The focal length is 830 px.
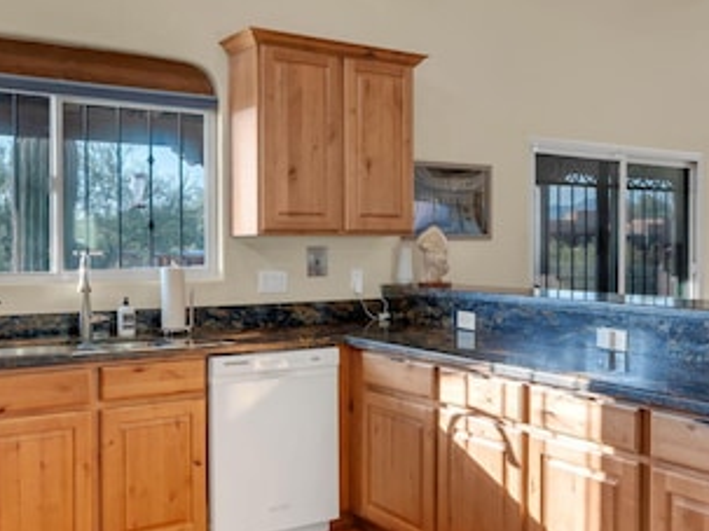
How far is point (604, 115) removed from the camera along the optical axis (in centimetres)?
538

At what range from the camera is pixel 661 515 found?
2.32 metres

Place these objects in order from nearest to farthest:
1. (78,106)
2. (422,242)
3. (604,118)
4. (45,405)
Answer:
(45,405)
(78,106)
(422,242)
(604,118)

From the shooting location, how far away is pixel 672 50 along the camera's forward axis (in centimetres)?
571

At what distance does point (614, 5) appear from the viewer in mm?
5417

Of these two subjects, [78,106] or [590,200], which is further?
[590,200]

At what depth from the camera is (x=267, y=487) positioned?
357 cm

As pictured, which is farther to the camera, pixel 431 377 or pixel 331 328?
pixel 331 328

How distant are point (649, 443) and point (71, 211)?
267 centimetres

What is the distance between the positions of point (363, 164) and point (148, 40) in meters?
1.15

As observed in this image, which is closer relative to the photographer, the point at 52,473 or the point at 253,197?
the point at 52,473

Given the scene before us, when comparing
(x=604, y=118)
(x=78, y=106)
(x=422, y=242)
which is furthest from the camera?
(x=604, y=118)

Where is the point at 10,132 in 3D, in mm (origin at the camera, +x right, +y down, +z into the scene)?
(-1489, -582, 3657)

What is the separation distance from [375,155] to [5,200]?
1.69 metres

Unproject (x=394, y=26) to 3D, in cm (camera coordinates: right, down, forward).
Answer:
(22, -132, 453)

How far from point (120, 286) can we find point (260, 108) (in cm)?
103

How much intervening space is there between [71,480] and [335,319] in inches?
63.8

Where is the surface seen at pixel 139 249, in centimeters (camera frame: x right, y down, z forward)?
(-101, -8, 394)

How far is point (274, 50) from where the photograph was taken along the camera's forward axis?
3.79 m

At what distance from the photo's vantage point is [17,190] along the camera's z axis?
3.68 metres

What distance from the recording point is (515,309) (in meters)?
3.61

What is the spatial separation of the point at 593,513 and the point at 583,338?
90 cm

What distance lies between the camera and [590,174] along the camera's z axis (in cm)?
542
